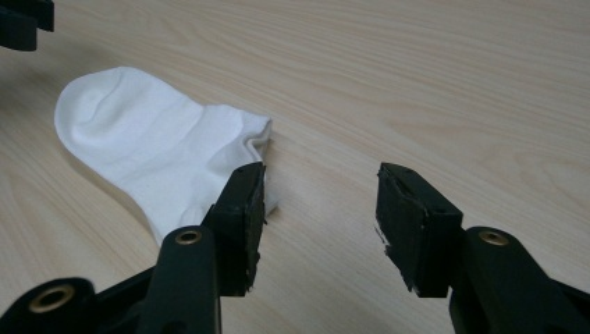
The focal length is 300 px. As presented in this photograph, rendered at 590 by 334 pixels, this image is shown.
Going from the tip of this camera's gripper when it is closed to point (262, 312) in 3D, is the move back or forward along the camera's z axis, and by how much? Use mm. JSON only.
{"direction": "forward", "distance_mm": 27}

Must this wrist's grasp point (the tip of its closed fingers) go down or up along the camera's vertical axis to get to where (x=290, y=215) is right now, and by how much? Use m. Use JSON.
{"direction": "down", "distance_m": 0.020}

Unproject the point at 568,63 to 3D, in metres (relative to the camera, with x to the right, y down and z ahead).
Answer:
(0.203, -0.076, 0.222)

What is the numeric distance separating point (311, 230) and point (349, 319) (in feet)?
0.152

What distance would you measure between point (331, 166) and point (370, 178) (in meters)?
0.024

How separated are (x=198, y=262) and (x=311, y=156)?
0.136 metres

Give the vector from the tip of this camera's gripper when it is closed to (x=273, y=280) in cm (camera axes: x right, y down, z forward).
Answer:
(-1.9, 4.9, 3.5)

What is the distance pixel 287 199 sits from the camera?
17.4cm

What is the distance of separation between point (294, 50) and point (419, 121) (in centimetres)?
12.4

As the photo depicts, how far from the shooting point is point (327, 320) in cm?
13.5

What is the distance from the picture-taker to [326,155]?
0.624 feet

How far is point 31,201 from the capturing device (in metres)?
0.188

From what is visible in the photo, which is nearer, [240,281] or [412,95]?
[240,281]

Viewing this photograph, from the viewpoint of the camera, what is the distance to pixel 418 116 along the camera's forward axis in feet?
0.667

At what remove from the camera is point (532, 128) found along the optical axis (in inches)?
7.46

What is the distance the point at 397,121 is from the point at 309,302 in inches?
5.03

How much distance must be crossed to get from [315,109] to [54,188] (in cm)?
17.9

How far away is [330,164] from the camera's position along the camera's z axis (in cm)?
18.6

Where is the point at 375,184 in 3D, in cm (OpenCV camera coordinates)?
(4.6, 1.0, 17.5)

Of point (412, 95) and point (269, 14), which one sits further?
point (269, 14)

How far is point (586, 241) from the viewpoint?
14.6cm

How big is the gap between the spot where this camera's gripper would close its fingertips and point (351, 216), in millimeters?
60

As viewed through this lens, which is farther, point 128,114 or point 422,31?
point 422,31

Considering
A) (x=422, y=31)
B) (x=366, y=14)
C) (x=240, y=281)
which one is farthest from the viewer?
(x=366, y=14)

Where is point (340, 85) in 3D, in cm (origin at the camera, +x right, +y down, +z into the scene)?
(3.4, -6.1, 22.8)

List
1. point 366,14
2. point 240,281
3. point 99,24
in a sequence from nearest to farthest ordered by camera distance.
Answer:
point 240,281, point 366,14, point 99,24

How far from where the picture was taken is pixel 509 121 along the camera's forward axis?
0.636 feet
